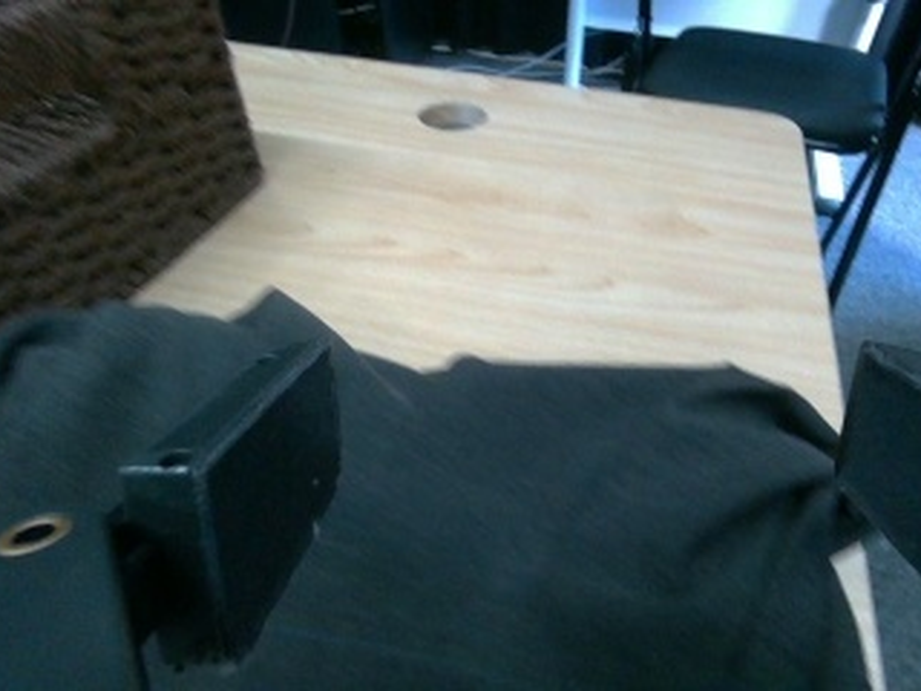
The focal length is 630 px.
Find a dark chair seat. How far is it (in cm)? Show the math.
Position in the image: (821, 82)
Edge pixels: (671, 45), (884, 114)
Apparent span = sqrt((884 - 671)^2 + (114 - 45)^2) = 224 px
Physical span: about 37.3 cm
Depth = focal length * physical span / apparent span = 630 * 37.3 / 224 = 104.9 cm
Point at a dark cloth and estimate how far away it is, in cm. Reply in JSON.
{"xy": [579, 531], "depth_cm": 16.4}
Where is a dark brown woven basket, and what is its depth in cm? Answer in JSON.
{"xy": [87, 159], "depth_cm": 26.0}
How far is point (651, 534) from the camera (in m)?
0.153
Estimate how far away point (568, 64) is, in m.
1.812
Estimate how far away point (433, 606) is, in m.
0.158
